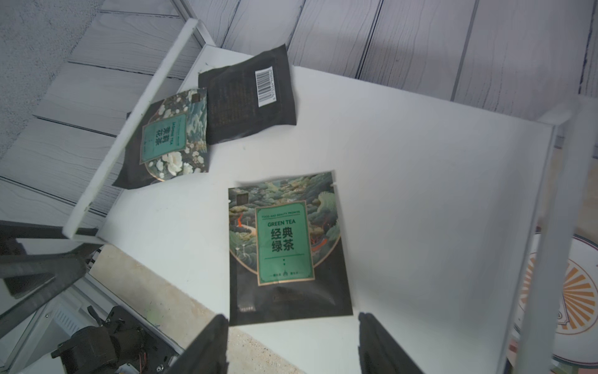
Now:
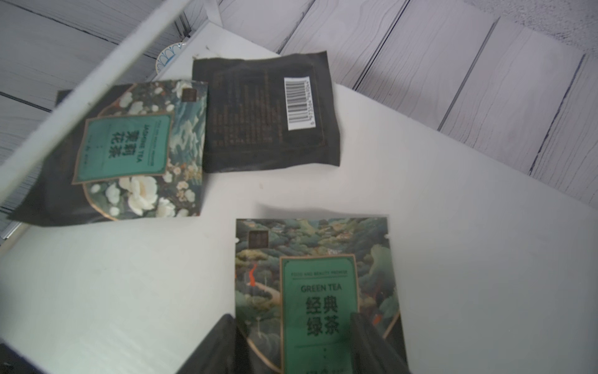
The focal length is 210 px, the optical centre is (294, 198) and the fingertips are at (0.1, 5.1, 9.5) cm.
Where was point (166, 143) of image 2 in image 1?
[184, 130]
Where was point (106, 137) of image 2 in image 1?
[153, 134]
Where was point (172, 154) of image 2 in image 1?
[188, 136]
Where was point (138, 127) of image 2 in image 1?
[169, 124]
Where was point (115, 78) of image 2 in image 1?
[153, 97]
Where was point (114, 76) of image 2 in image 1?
[152, 96]
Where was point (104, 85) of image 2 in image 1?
[148, 102]
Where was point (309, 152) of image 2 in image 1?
[272, 119]
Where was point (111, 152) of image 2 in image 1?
[156, 142]
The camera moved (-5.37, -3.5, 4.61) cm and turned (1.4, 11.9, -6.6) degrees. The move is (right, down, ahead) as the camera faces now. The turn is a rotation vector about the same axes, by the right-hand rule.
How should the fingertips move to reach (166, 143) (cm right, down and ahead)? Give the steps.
In image 1: (184, 130)
Lens distortion: small, but non-square pixels can throw off triangulation
Estimated depth ≈ 11.3 cm
Right of the camera ≈ -6.9 cm
Down from the camera ≈ -2.8 cm
Offset = (right, down, depth) - fingertips = (-6.9, -2.8, 11.3) - (0.1, 5.1, 9.5) = (-7.0, -7.9, 1.8) cm
Would closing now pinch that exact spot? no
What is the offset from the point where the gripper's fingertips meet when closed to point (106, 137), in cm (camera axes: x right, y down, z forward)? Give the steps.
In image 1: (153, 134)
Lens distortion: small
Corrected for the turn = (153, 134) rotated by (-1.4, -11.9, 6.6) degrees = (90, 107)
Shift in y = 107 - 137 = -30 px
Pixels from centre = 107 - 198 = -91 px
Depth = (focal length · move down - pixels from centre · move ahead) / shift = (210 · (-3.5) - (-91) · 4.61) / (-30) = (-735 - (-419.51)) / (-30) = -315.49 / (-30) = 10.5 cm
Right of the camera ≈ -9.5 cm
Down from the camera ≈ -2.9 cm
Offset = (right, down, depth) - fingertips = (-9.5, -2.9, 10.5) - (0.1, 5.1, 9.5) = (-9.6, -8.0, 1.0) cm
Would closing now pinch that exact spot? no
